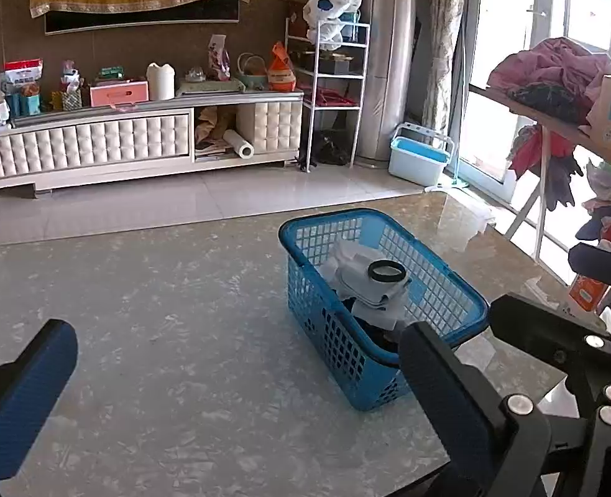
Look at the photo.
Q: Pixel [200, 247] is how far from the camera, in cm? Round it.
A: About 64 centimeters
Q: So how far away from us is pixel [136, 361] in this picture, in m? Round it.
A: About 0.42 meters
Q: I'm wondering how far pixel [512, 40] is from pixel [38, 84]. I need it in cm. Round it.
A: About 246 centimeters
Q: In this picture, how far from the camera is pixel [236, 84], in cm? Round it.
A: About 165 centimeters
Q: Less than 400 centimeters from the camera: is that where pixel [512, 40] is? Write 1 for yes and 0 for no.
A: 1
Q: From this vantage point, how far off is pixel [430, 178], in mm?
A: About 1981 millimeters
